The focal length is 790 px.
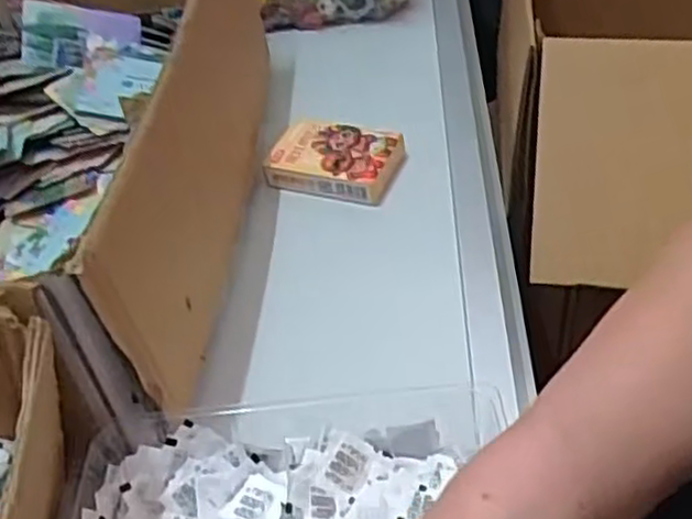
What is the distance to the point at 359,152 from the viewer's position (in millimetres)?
599

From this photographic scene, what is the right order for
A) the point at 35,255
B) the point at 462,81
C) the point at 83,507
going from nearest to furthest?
1. the point at 83,507
2. the point at 35,255
3. the point at 462,81

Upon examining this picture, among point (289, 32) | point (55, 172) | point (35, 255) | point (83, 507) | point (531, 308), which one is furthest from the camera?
point (289, 32)

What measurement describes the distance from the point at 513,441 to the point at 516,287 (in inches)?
15.14

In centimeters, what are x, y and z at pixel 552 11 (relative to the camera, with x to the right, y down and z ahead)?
(27.0, -32.3, 102.1)

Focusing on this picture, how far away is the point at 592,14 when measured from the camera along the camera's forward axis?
1.037 meters

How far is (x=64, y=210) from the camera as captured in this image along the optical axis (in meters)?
0.548

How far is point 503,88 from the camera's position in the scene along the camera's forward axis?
99.2 cm

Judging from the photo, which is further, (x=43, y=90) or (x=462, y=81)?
(x=462, y=81)

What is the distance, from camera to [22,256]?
1.707 feet

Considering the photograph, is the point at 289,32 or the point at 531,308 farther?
the point at 289,32

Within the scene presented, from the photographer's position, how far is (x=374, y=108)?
0.752m

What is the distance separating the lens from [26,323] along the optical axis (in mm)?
336

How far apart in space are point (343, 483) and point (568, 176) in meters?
0.251

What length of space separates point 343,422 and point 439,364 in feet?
0.324

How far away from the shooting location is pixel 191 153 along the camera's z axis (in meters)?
0.502

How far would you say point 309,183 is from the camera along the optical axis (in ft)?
1.952

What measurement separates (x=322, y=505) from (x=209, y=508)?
58mm

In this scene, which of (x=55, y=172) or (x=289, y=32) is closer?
(x=55, y=172)

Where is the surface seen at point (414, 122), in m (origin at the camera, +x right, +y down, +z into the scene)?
(0.061, -0.122, 0.705)

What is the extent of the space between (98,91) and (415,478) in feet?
1.205

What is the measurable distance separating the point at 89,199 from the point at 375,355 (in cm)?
27.1

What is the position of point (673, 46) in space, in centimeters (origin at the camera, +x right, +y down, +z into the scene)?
(21.2, -13.8, 50.4)
